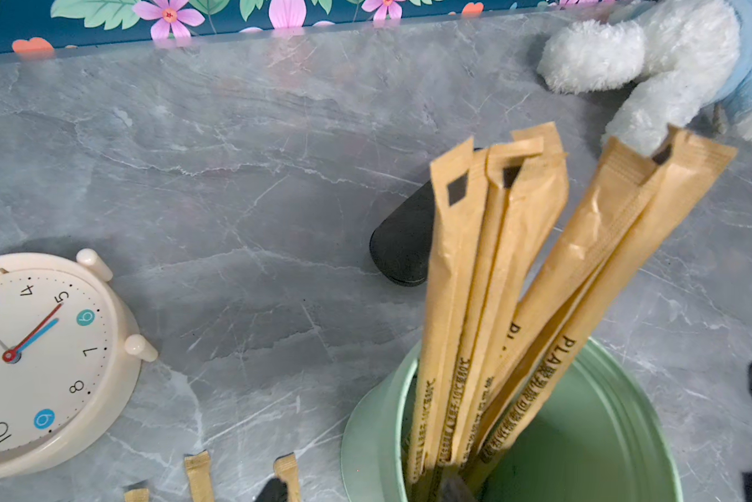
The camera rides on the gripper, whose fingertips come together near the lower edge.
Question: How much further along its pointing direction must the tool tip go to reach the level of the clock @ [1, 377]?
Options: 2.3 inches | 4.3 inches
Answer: 4.3 inches

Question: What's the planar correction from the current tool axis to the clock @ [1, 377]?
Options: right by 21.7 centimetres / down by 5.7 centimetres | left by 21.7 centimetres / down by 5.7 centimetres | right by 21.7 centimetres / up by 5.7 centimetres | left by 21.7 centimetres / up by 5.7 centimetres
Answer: left by 21.7 centimetres / down by 5.7 centimetres

